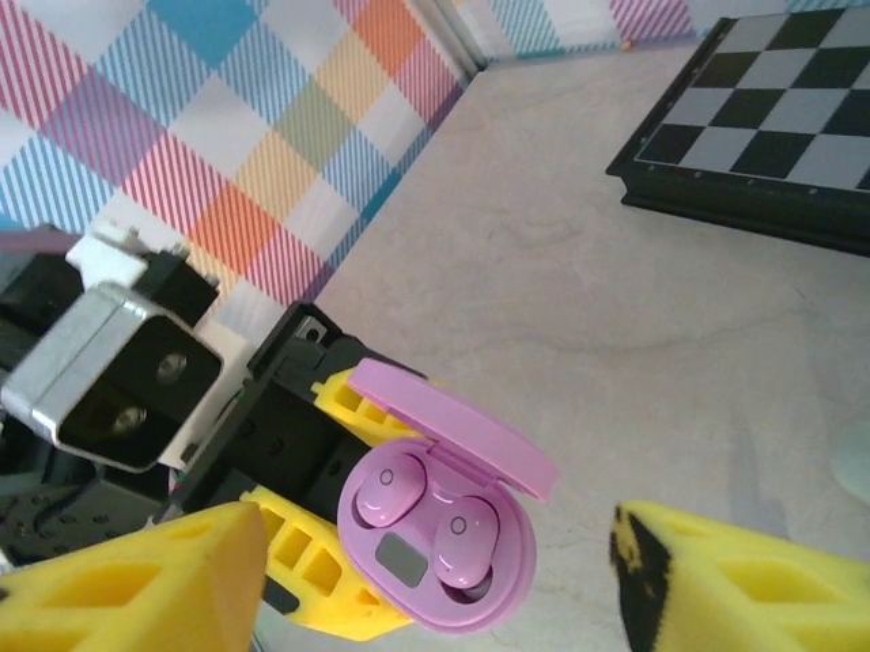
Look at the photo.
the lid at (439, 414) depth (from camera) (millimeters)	115
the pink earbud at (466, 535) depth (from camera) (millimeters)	129
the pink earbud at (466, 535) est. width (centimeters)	1.5
